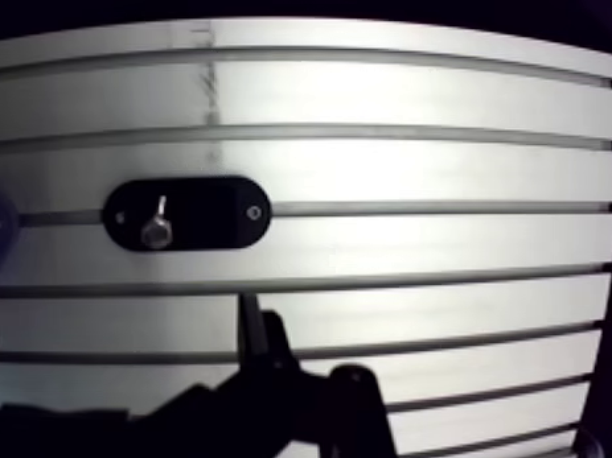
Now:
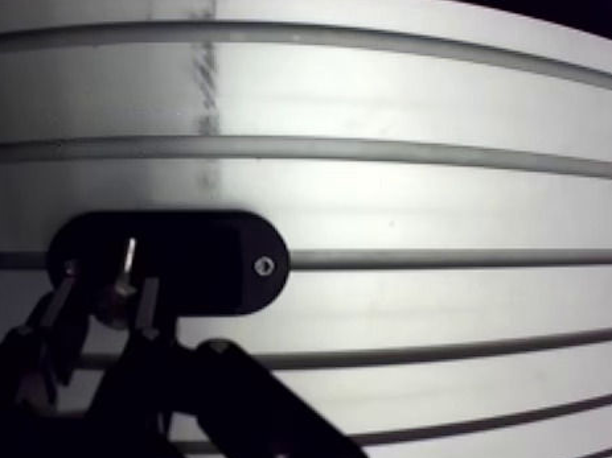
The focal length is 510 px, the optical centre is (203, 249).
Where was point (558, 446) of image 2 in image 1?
[512, 370]
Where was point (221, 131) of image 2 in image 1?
[221, 122]
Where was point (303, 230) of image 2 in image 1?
[282, 188]
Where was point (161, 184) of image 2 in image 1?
[181, 159]
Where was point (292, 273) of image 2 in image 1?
[274, 220]
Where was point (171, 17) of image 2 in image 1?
[184, 45]
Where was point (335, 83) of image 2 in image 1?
[300, 85]
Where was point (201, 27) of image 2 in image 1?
[205, 52]
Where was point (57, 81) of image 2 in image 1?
[107, 90]
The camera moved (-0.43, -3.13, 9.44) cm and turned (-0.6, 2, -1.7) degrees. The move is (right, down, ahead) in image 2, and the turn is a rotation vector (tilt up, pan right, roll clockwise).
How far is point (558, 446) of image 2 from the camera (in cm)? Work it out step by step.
Match in image 1: (512, 370)
Lens distortion: too large to triangulate
Depth by eye ~ 25.6 cm
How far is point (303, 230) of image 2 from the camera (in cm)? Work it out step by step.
Match in image 1: (282, 188)
Lens distortion: small
Corrected for the turn = (282, 188) rotated by (0.6, -2, 1.7) degrees = (266, 185)
Shift in y = 185 - 230 = -45 px
Pixels from centre = 185 - 249 = -64 px
Depth = (focal length * move down - pixels from centre * move ahead) / shift = (510 * (-3.13) - (-64) * 9.44) / (-45) = (-1596.3 - (-604.16)) / (-45) = -992.14 / (-45) = 22.0 cm
